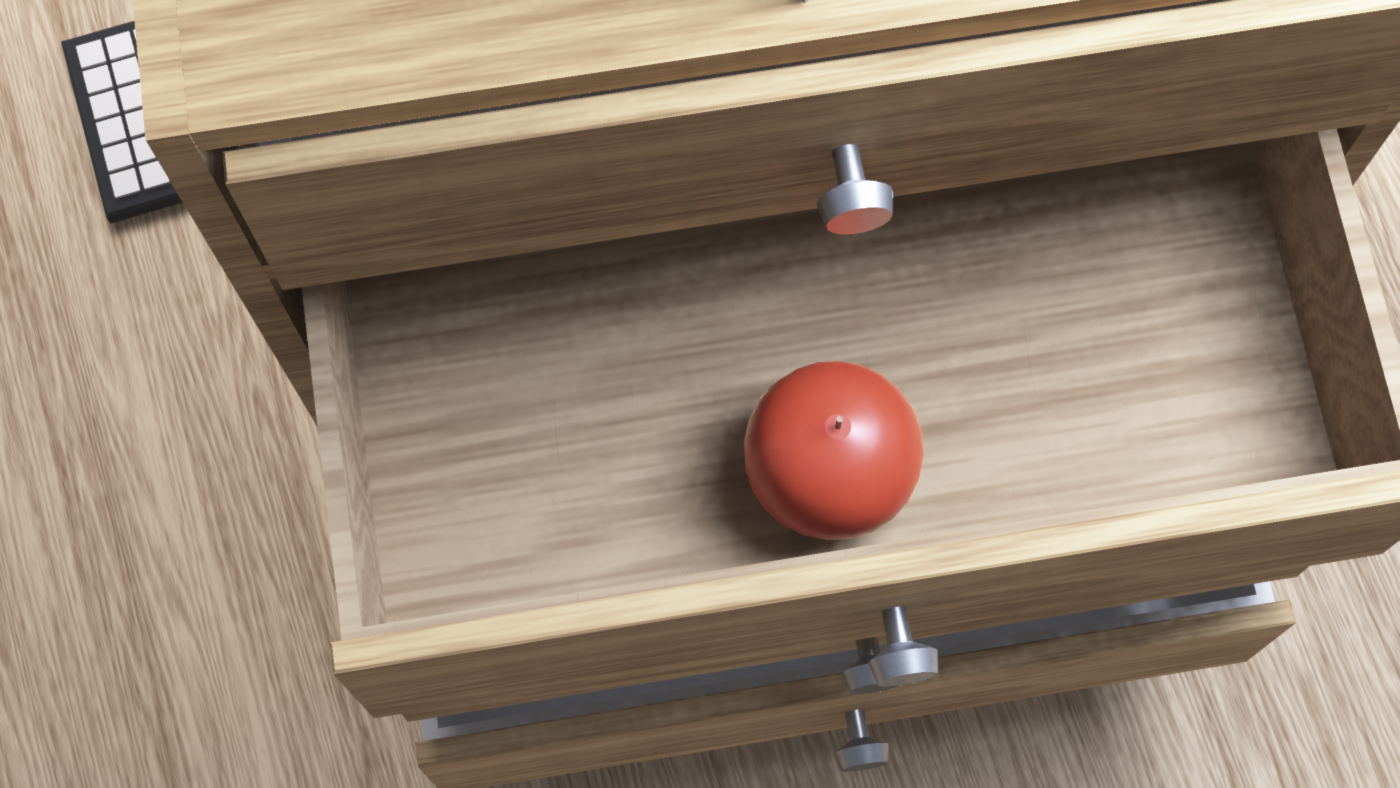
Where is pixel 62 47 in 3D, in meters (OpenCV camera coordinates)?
(-0.414, -0.225, 1.382)

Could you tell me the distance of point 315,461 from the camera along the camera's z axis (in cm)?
130.9

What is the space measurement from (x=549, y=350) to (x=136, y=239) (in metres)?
0.52

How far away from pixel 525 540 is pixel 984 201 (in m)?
0.25

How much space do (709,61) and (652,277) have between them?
0.23 m

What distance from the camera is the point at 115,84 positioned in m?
1.37

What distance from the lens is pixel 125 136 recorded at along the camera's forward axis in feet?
4.45

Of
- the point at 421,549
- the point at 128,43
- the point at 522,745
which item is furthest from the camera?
the point at 128,43

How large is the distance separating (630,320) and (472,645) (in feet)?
0.66

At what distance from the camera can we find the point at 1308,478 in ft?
2.71

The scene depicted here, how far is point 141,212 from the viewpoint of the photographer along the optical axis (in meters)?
1.35

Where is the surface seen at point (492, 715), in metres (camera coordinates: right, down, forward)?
(-0.109, 0.169, 1.123)

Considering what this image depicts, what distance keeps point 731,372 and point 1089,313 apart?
159 mm

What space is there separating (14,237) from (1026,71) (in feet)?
2.72

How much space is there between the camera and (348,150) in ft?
2.36

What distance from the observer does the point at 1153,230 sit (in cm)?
94.7

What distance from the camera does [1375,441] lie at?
2.824 ft

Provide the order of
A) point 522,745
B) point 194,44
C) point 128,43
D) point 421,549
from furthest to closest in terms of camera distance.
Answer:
1. point 128,43
2. point 522,745
3. point 421,549
4. point 194,44

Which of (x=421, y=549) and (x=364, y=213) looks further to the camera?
(x=421, y=549)

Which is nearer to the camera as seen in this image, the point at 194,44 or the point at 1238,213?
the point at 194,44

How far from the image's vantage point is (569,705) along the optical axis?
3.688 feet

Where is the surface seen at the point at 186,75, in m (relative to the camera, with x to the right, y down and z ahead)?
(-0.171, -0.106, 0.709)
